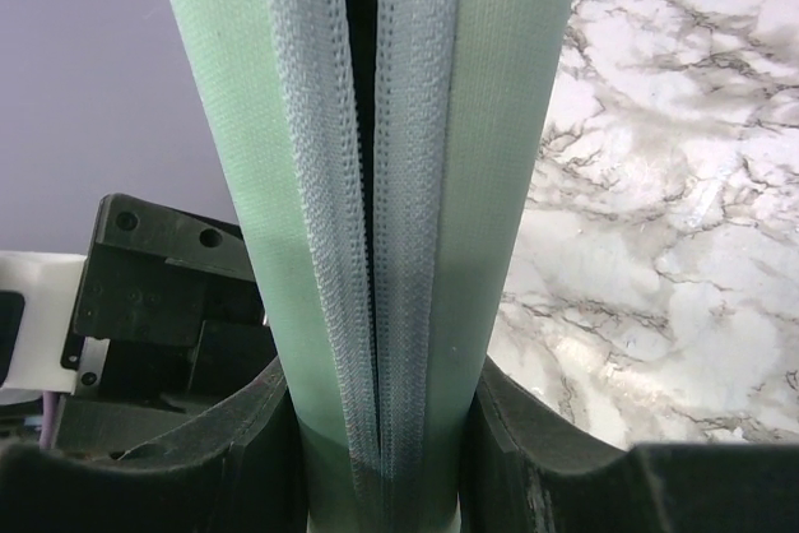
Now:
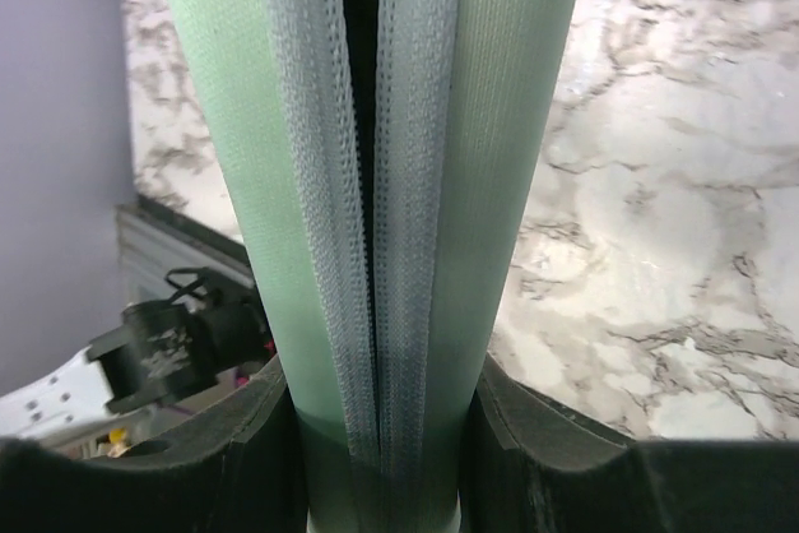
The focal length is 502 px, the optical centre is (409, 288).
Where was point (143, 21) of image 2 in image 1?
hidden
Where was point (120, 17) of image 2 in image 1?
hidden
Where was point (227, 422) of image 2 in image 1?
on the gripper
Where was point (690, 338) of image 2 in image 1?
[739, 428]
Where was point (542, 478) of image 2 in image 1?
on the gripper
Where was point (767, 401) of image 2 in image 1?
hidden
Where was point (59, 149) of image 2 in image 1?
hidden
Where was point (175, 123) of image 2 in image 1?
hidden
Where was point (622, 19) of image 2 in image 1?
[736, 184]
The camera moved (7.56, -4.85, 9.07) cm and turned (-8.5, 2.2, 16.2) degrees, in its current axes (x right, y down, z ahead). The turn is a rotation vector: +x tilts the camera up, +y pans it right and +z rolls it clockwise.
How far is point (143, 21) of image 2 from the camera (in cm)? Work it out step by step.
In image 1: hidden, so can't triangulate
Depth by eye ≈ 51.6 cm
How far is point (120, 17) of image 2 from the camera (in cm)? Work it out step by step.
In image 1: hidden, so can't triangulate
Depth by eye ≈ 56.6 cm
